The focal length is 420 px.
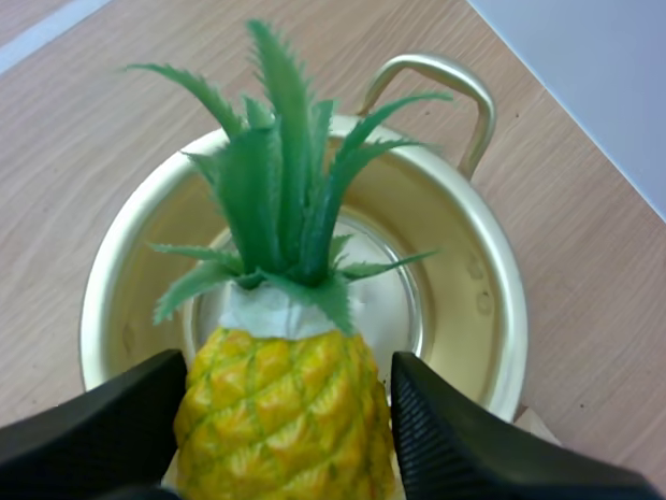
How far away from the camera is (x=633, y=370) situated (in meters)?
0.236

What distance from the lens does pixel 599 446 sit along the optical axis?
0.751ft

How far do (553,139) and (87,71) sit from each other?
0.891ft

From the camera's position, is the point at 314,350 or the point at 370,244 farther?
the point at 370,244

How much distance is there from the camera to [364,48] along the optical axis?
24.6cm

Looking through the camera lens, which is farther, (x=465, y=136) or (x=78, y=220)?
(x=465, y=136)

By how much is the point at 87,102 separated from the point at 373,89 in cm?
15.8

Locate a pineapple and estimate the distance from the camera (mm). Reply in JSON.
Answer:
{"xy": [283, 418], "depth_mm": 89}

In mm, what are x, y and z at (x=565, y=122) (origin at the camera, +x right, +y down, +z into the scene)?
(142, -78, 252)

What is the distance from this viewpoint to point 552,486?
51 mm

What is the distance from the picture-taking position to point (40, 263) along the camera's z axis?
0.704 ft

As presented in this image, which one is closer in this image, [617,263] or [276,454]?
[276,454]

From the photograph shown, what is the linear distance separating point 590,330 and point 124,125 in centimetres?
28.7

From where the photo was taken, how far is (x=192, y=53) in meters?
0.237

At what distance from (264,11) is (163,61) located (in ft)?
0.214

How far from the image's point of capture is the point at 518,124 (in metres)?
0.249

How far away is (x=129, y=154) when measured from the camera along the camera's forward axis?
0.742 feet

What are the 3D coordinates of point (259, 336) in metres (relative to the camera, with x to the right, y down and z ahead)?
(-0.018, 0.021, 0.099)
